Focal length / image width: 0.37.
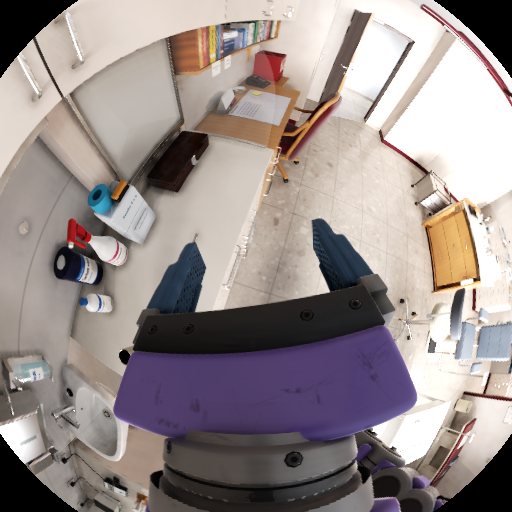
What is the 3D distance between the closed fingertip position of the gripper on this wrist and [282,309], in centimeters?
9.4

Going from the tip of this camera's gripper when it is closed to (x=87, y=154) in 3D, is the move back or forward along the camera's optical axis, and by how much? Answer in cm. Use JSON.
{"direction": "forward", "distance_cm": 19.5}

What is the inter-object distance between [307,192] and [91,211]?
187.1cm

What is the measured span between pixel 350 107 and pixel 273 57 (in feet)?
8.515

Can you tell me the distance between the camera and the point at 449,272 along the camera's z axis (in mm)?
1475

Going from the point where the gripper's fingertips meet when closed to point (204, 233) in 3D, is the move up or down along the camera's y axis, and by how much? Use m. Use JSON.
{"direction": "up", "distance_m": 0.078}

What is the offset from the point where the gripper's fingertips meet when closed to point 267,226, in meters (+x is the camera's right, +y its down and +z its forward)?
(0.107, -0.263, 1.565)

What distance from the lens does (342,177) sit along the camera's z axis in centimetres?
200.4

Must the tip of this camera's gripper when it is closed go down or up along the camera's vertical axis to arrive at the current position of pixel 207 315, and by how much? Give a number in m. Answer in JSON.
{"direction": "down", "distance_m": 0.032}

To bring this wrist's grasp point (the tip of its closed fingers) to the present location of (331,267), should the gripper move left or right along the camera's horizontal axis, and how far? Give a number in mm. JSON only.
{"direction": "right", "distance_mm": 46}

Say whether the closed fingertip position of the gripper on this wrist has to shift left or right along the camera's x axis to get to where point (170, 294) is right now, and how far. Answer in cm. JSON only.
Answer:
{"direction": "left", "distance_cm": 4.9}

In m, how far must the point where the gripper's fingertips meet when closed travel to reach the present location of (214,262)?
0.547

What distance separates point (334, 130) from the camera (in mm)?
2291

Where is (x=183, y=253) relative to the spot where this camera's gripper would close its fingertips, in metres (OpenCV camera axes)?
(-0.055, 0.007, -0.017)

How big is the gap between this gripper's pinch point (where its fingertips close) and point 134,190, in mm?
573

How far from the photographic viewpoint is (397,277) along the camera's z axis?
1.727 meters

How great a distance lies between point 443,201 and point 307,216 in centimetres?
228.0

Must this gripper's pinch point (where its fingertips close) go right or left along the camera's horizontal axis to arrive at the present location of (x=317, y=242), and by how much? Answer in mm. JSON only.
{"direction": "right", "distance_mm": 46}

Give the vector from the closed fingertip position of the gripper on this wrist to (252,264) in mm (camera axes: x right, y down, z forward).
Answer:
(-29, 82, 1456)

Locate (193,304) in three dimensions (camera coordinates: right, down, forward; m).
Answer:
(-0.043, 0.033, 0.122)
